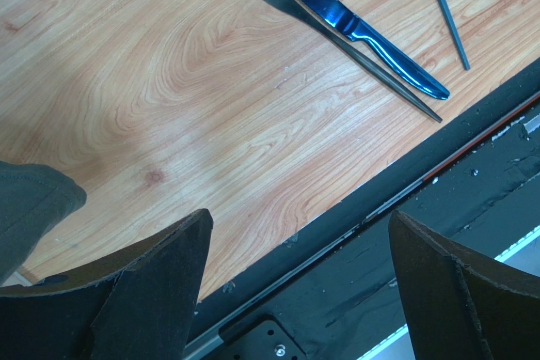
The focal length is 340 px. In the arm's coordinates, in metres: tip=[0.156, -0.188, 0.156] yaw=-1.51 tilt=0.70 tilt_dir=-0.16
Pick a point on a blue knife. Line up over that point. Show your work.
Blue knife: at (369, 38)
Where the gripper would land: (270, 166)
Error right in the picture ≈ 0.083 m
Error up in the picture ≈ 0.108 m
Picture right, in the arm's axes = (cos(yaw), sin(yaw)) = (cos(-1.51), sin(-1.51)) = (0.061, -0.998)
Picture up, in the arm's axes = (-sin(yaw), cos(yaw)) = (0.998, 0.061)
Move = error right × picture right + error up × picture up = 0.083 × (0.061, -0.998) + 0.108 × (0.998, 0.061) = (0.113, -0.076) m
New position = tip + move = (0.156, -0.188) + (0.113, -0.076) = (0.269, -0.264) m
Length of the move = √(0.113² + (-0.076)²) = 0.136 m
Lined up before the move (within 0.02 m)? 0.136 ≥ 0.02, so no
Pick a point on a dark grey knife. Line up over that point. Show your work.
Dark grey knife: at (354, 54)
Where the gripper would land: (270, 166)
Error right in the picture ≈ 0.070 m
Error up in the picture ≈ 0.095 m
Picture right, in the arm's axes = (cos(yaw), sin(yaw)) = (cos(-1.51), sin(-1.51)) = (0.061, -0.998)
Picture up, in the arm's axes = (-sin(yaw), cos(yaw)) = (0.998, 0.061)
Move = error right × picture right + error up × picture up = 0.070 × (0.061, -0.998) + 0.095 × (0.998, 0.061) = (0.099, -0.064) m
New position = tip + move = (0.156, -0.188) + (0.099, -0.064) = (0.255, -0.252) m
Length of the move = √(0.099² + (-0.064)²) = 0.118 m
Lined up before the move (within 0.02 m)? 0.118 ≥ 0.02, so no
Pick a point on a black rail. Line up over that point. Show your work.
Black rail: at (463, 189)
Where the gripper would land: (270, 166)
Error right in the picture ≈ 0.191 m
Error up in the picture ≈ -0.028 m
Picture right, in the arm's axes = (cos(yaw), sin(yaw)) = (cos(-1.51), sin(-1.51)) = (0.061, -0.998)
Picture up, in the arm's axes = (-sin(yaw), cos(yaw)) = (0.998, 0.061)
Move = error right × picture right + error up × picture up = 0.191 × (0.061, -0.998) + (-0.028) × (0.998, 0.061) = (-0.016, -0.192) m
New position = tip + move = (0.156, -0.188) + (-0.016, -0.192) = (0.140, -0.380) m
Length of the move = √((-0.016)² + (-0.192)²) = 0.193 m
Lined up before the move (within 0.02 m)? 0.193 ≥ 0.02, so no
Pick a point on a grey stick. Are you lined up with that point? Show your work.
Grey stick: at (451, 27)
Where the gripper would land: (270, 166)
Error right in the picture ≈ 0.159 m
Error up in the picture ≈ 0.122 m
Picture right, in the arm's axes = (cos(yaw), sin(yaw)) = (cos(-1.51), sin(-1.51)) = (0.061, -0.998)
Picture up, in the arm's axes = (-sin(yaw), cos(yaw)) = (0.998, 0.061)
Move = error right × picture right + error up × picture up = 0.159 × (0.061, -0.998) + 0.122 × (0.998, 0.061) = (0.131, -0.151) m
New position = tip + move = (0.156, -0.188) + (0.131, -0.151) = (0.287, -0.339) m
Length of the move = √(0.131² + (-0.151)²) = 0.200 m
Lined up (within 0.02 m)? 0.200 ≥ 0.02, so no
